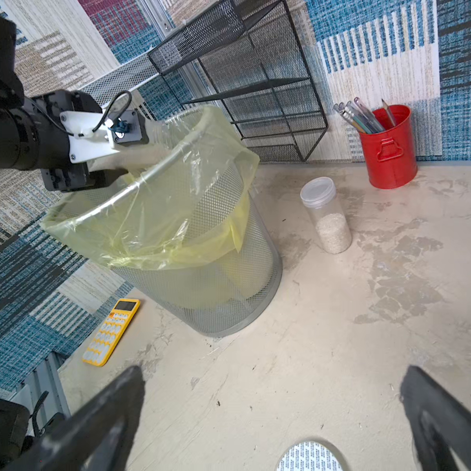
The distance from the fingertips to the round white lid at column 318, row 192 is 34.2 centimetres.
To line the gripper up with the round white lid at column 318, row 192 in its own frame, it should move 6.6 centimetres right and 4.3 centimetres down.
